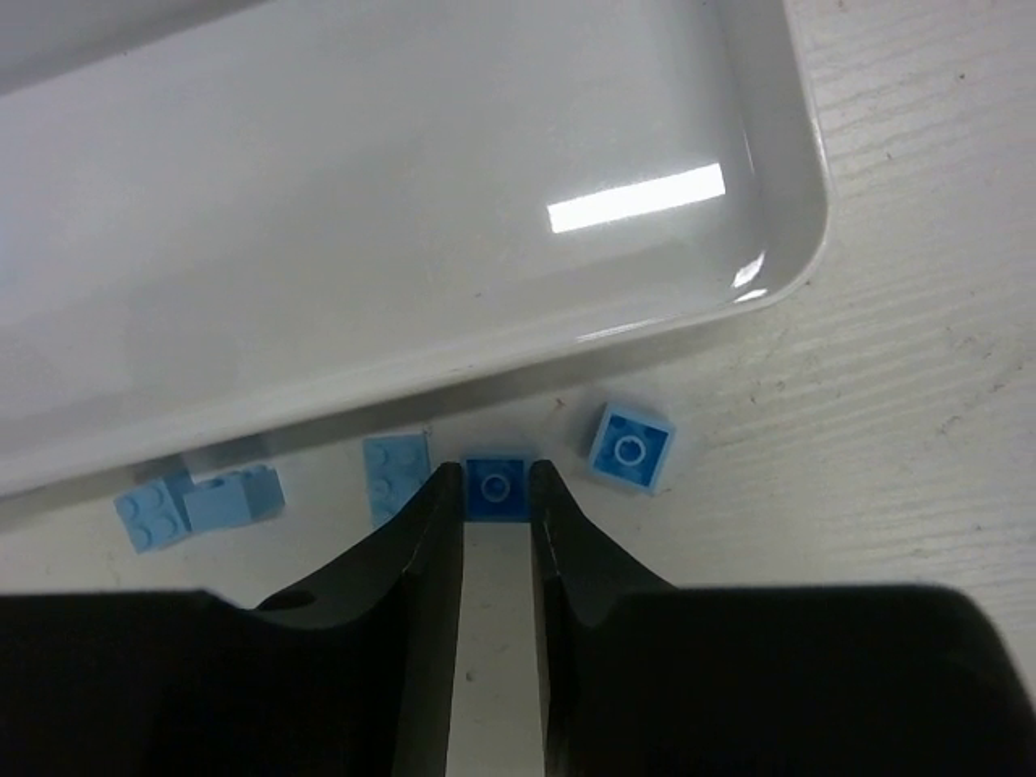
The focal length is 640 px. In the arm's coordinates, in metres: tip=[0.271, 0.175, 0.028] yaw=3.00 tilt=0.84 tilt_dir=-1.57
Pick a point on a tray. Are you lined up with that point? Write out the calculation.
Tray: at (282, 211)
Spot straight below the gripper: (500, 474)
Offset right in the picture ≈ -0.051 m
Offset up in the picture ≈ 0.063 m
Picture right, in the arm's axes = (cos(yaw), sin(yaw)) = (cos(3.00), sin(3.00)) = (-0.990, 0.141)
Picture up, in the arm's axes = (-sin(yaw), cos(yaw)) = (-0.141, -0.990)
Move = offset right × picture right + offset up × picture up = -0.051 × (-0.990, 0.141) + 0.063 × (-0.141, -0.990) = (0.042, -0.070) m
Goal = tip + move = (0.271, 0.175) + (0.042, -0.070) = (0.313, 0.105) m
Distance to move = √(0.042² + (-0.070)²) = 0.082 m
Lined up (within 0.02 m)? 0.082 ≥ 0.02, so no
